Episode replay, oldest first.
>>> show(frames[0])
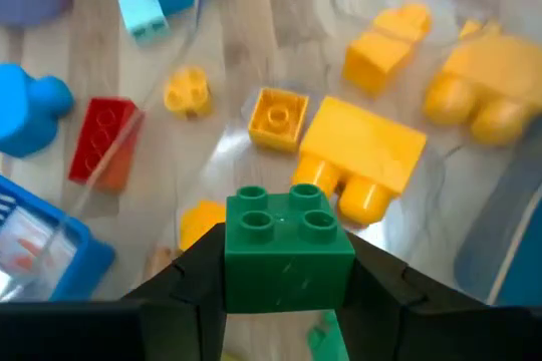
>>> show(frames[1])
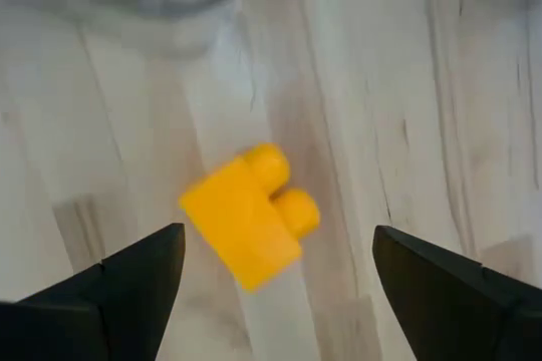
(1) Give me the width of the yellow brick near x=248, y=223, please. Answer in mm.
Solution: about 56 mm
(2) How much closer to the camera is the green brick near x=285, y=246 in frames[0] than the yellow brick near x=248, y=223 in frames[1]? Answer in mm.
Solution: 88 mm
